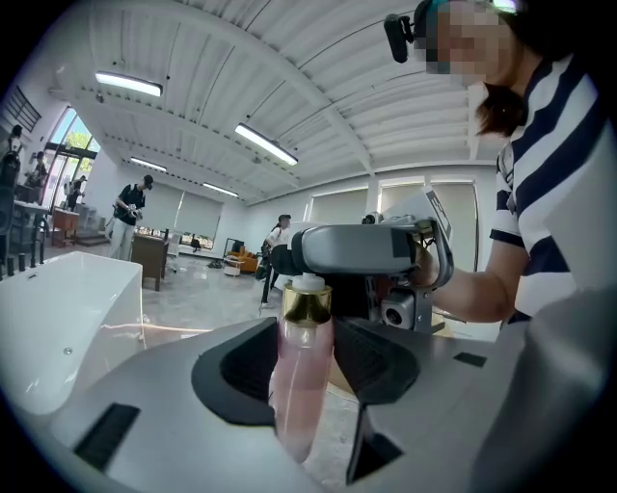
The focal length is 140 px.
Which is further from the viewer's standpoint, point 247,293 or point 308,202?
point 308,202

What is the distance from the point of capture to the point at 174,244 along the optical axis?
2.288 m

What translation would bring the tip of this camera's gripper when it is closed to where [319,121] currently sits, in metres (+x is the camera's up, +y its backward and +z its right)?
(1.856, -1.572, 0.168)

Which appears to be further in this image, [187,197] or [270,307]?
[187,197]

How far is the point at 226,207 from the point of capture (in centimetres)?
494.0

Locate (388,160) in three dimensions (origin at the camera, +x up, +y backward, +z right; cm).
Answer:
(146.3, -201.5, 135.8)

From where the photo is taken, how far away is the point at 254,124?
1.816m

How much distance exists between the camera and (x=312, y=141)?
209.7 centimetres

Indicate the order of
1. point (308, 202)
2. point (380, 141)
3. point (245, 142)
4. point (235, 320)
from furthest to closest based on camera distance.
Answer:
point (308, 202), point (245, 142), point (380, 141), point (235, 320)

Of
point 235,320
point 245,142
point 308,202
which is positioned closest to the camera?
point 235,320

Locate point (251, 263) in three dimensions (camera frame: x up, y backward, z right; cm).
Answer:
(-46.3, -422.0, -169.3)

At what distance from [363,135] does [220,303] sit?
10.613ft

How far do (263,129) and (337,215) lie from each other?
208.1 cm

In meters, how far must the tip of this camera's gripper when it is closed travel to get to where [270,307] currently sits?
2.322

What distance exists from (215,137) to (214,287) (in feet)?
8.996

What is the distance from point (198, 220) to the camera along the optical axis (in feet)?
14.870

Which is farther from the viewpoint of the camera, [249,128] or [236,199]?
[236,199]

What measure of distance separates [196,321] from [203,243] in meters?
4.539

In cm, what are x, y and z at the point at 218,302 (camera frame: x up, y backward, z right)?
(-79.5, -184.4, -128.4)

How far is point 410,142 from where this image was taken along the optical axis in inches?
62.38

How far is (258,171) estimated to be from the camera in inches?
133.85

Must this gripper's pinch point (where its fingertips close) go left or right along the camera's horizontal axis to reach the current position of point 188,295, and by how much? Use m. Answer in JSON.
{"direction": "left", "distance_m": 1.765}

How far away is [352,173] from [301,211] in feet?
5.056

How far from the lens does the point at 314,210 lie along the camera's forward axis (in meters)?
3.352

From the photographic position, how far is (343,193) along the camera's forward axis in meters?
2.885

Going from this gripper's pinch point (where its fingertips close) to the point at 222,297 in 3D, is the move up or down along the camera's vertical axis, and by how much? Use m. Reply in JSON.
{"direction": "down", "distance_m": 0.738}

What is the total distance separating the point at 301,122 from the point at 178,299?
9.862ft
